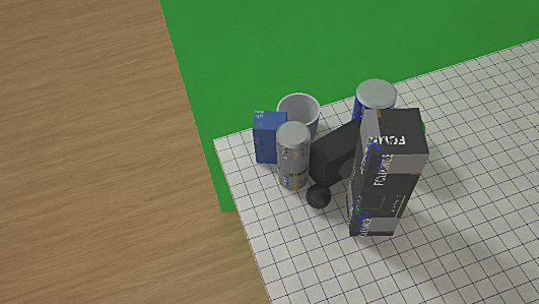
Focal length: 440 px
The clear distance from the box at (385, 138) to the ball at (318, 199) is 2.7 centimeters.
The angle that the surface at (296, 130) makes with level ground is 0 degrees.
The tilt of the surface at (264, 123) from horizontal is 1 degree.
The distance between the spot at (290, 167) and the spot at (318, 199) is 7.1 centimeters.
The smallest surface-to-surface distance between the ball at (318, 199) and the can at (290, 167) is 1.6 centimeters.
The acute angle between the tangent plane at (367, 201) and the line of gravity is 0 degrees.
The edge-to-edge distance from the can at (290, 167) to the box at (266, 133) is 0.6 centimeters.
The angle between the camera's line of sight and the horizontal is 55 degrees.
